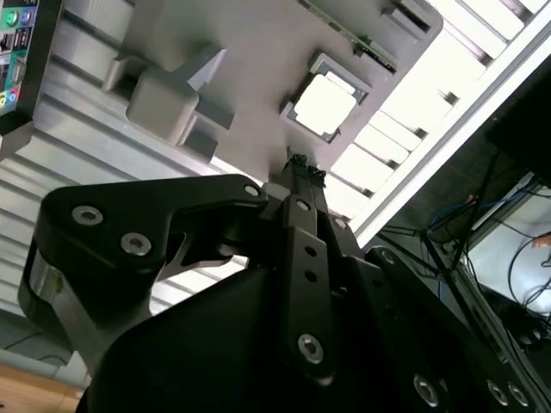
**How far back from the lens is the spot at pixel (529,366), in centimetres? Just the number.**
95.8

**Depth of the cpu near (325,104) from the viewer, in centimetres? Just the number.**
29.5

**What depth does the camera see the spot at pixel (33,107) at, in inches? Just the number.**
11.9

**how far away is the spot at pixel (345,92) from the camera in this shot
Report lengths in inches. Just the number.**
11.4

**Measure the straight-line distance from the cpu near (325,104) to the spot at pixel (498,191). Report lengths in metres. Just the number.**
1.210

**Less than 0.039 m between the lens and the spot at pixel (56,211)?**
No.

